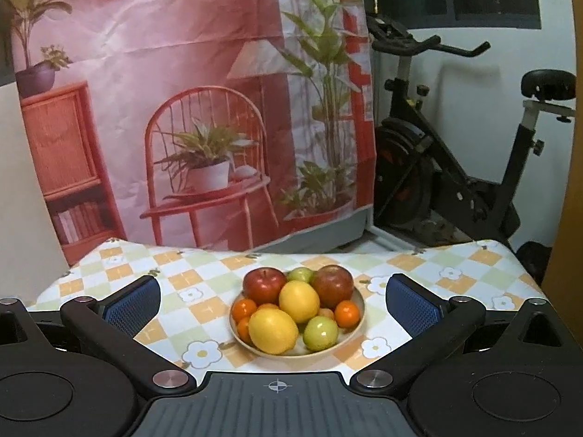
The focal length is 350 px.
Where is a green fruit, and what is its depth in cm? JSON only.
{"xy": [321, 331], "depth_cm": 40.3}
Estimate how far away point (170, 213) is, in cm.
106.6
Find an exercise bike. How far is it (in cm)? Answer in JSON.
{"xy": [419, 178], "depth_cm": 134.2}
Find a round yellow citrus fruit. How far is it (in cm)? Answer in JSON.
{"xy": [272, 331], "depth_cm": 39.4}
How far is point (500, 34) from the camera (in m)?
1.07
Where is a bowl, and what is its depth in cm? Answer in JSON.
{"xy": [298, 352], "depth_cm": 42.0}
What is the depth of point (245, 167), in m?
1.16
